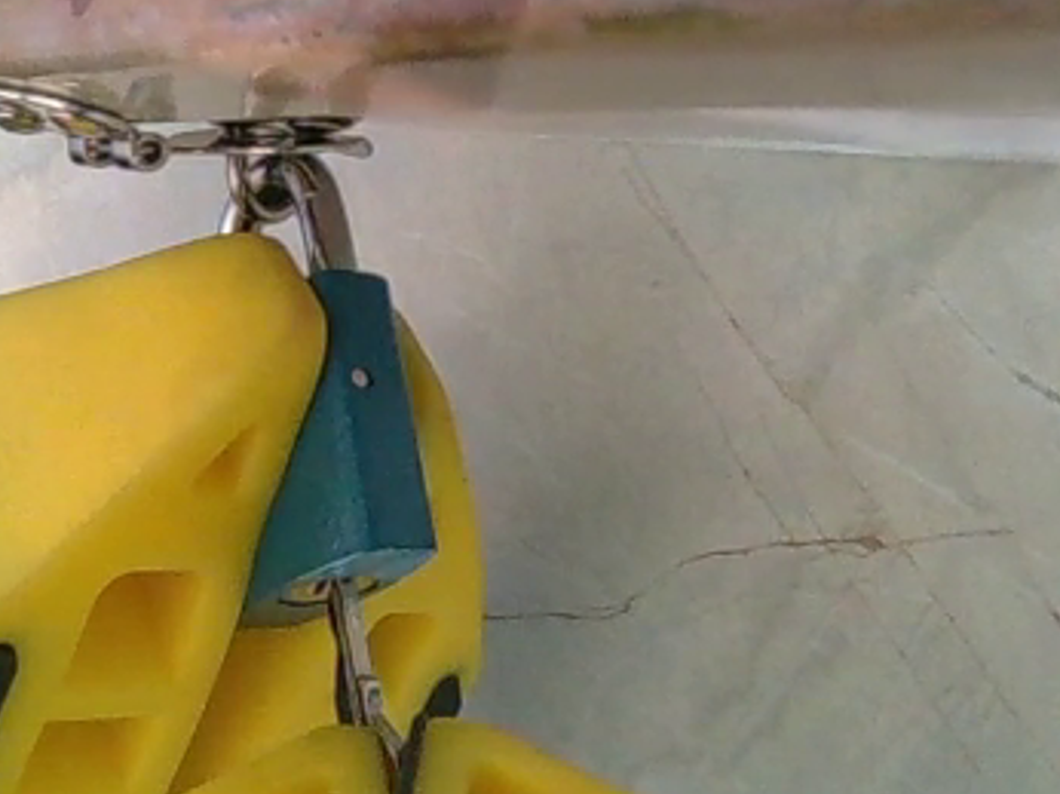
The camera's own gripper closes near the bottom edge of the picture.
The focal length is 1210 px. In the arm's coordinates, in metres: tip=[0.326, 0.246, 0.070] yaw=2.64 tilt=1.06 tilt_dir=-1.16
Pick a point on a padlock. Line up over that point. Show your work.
Padlock: at (341, 439)
Spot straight below the gripper: (846, 696)
Gap right in the picture: about -0.001 m
Gap up in the picture: about 0.028 m
Picture right, in the arm's axes = (cos(yaw), sin(yaw)) = (cos(2.64), sin(2.64)) = (-0.877, 0.481)
Picture up, in the arm's axes = (-sin(yaw), cos(yaw)) = (-0.481, -0.877)
Move = gap right * picture right + gap up * picture up = -0.001 * (-0.877, 0.481) + 0.028 * (-0.481, -0.877) = (-0.013, -0.025) m
Target = tip + move = (0.326, 0.246) + (-0.013, -0.025) = (0.313, 0.221) m
Distance to move = sqrt((-0.013)^2 + (-0.025)^2) = 0.028 m
Lined up before the move (within 0.02 m)? 0.028 >= 0.02, so no
